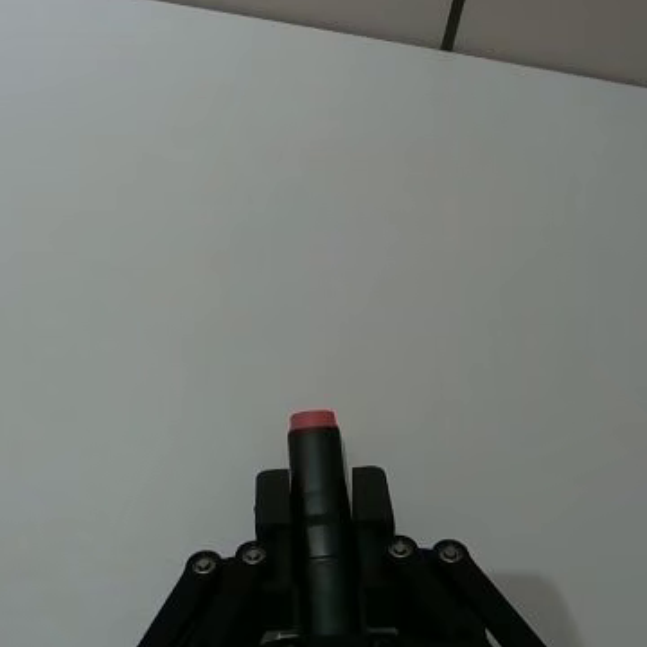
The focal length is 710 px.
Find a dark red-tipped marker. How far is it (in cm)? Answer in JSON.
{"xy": [319, 493], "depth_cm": 15.5}
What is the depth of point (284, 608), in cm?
13.9
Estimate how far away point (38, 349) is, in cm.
21.4
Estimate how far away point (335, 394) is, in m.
0.208
